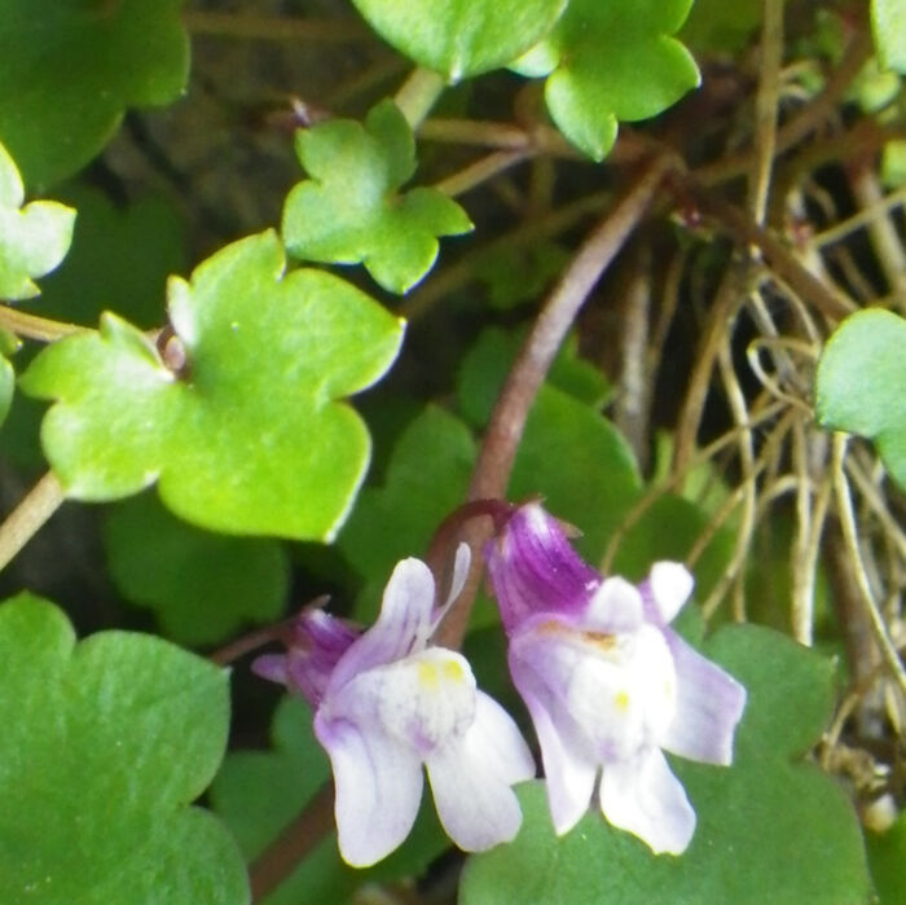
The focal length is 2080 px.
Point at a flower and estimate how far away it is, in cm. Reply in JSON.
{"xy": [607, 681], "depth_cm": 6.3}
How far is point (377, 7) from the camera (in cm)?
6.6
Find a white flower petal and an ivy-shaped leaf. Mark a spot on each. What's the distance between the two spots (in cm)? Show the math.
White flower petal: pixel (557, 747), depth ≈ 6.4 cm
Ivy-shaped leaf: pixel (225, 398), depth ≈ 6.6 cm
Offset across the image ≈ 1.5 cm
Depth offset = 6.6 - 6.4 = 0.2 cm
Straight-line distance = sqrt(offset across the image^2 + depth offset^2) = sqrt(1.5^2 + 0.2^2) = 1.5 cm
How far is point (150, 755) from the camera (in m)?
0.071
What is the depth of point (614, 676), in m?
0.063
